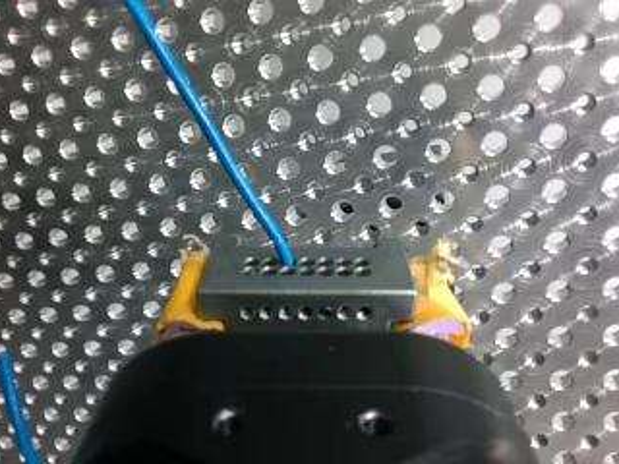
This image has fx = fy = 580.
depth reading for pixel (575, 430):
24.2 cm
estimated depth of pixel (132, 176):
25.4 cm
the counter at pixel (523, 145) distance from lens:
21.0 cm
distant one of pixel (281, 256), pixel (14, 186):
Pixel (14, 186)
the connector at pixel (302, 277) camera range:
11.7 cm
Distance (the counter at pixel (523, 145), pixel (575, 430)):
12.2 cm
